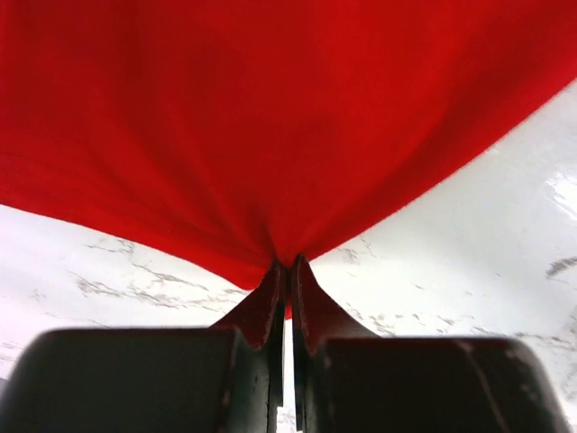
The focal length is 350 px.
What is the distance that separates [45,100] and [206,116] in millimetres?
56

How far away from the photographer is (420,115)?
108mm

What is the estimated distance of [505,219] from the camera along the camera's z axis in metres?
0.125

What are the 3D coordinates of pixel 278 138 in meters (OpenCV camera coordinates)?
(-0.005, -0.026, 0.117)

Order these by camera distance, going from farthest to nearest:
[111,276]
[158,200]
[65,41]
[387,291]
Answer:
[111,276]
[387,291]
[158,200]
[65,41]

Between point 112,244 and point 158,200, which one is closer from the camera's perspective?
point 158,200

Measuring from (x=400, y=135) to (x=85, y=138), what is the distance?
10.9cm

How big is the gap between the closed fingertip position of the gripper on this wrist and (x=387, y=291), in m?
0.047

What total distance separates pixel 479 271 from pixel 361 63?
97 mm

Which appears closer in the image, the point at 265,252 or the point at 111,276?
the point at 265,252

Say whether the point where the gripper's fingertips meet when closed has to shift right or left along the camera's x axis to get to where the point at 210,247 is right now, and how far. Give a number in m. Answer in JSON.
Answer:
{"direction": "left", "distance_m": 0.033}

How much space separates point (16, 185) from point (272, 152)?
109mm

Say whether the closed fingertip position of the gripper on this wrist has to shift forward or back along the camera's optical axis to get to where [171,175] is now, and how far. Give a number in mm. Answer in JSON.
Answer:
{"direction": "back", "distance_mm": 21}

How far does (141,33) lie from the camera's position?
0.101m

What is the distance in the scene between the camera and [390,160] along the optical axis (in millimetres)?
118

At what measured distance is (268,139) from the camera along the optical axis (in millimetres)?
117

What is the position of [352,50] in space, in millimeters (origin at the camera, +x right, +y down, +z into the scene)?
(16, -46, 98)

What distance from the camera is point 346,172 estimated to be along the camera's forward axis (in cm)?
12.3

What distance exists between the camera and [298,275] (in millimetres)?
117

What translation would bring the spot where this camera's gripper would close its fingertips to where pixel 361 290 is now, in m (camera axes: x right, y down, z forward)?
(0.033, 0.015, 0.012)

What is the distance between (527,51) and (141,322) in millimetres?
216

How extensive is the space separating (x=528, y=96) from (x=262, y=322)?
93 millimetres

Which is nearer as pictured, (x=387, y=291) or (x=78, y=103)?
(x=78, y=103)

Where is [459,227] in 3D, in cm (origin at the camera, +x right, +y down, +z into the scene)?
(6.1, 0.4, 13.0)

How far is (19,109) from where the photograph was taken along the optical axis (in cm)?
12.2

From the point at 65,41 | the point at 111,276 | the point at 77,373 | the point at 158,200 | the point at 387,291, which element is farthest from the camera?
the point at 111,276

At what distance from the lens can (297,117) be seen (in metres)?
0.112
